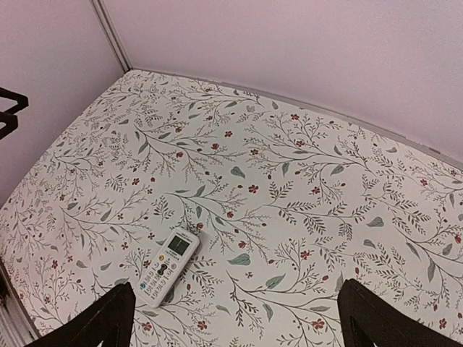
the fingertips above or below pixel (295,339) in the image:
above
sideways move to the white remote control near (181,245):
left by 7.8 centimeters
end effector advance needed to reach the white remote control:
21.7 centimeters
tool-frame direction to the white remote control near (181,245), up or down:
down
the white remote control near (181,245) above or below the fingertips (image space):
above
